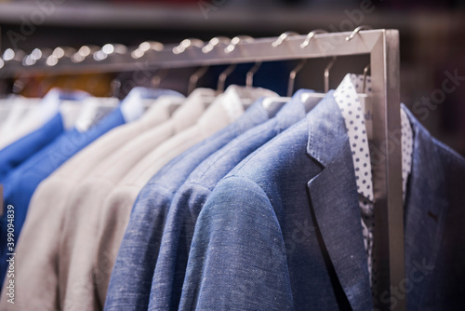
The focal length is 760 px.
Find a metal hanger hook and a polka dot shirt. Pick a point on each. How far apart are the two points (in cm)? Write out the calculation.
Metal hanger hook: pixel (294, 76), depth ≈ 115.1 cm
Polka dot shirt: pixel (364, 155), depth ≈ 105.2 cm
Offset across the image ≈ 14.8 cm
Depth offset = 115.1 - 105.2 = 9.9 cm
Total distance = sqrt(offset across the image^2 + depth offset^2) = sqrt(14.8^2 + 9.9^2) = 17.8 cm
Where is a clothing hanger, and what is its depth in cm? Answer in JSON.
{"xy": [196, 78], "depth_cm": 140.7}
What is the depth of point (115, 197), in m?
1.096
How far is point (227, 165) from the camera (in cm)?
100.1
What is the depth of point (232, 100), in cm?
121.0
